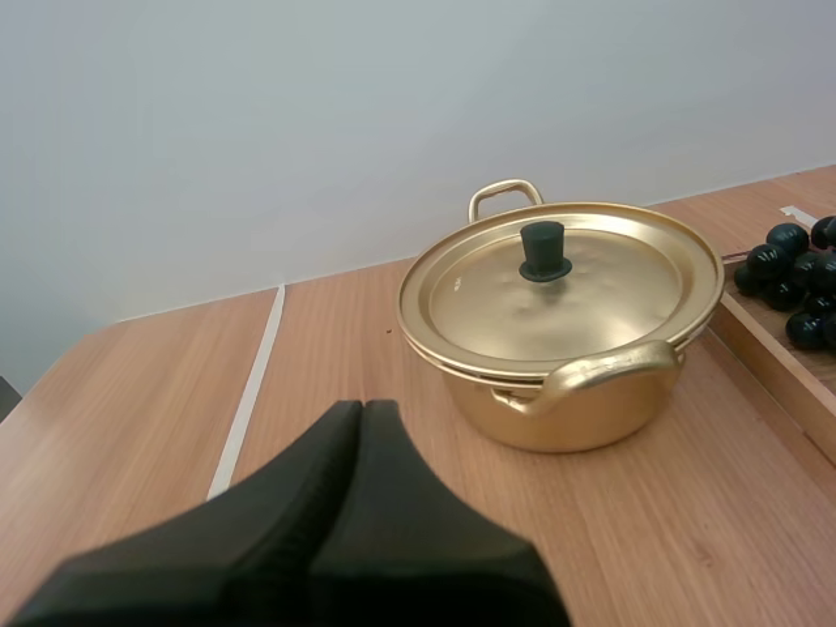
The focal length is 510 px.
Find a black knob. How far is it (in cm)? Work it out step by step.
Position in the image: (544, 264)
Opposite edges: (546, 221), (546, 281)
Size in the image = 281 - 221 = 60 px
Actual size: about 3.2 cm
Distance from the camera = focal length * actual size / size in the image = 510 * 3.2 / 60 = 27.2 cm
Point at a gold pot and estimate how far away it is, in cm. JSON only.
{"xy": [555, 312], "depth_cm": 25.0}
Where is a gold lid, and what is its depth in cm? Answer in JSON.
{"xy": [643, 281], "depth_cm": 25.9}
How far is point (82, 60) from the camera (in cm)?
39.1
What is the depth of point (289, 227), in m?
0.477
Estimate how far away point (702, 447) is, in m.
0.256
